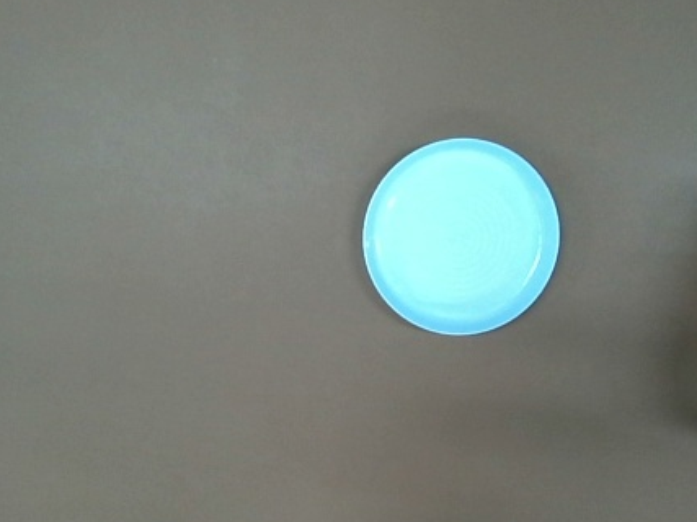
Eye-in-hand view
Am I right that the light blue plate at (461, 221) is wider than 50 cm?
No
what depth is the light blue plate at (461, 221) at
Approx. 61.0 cm
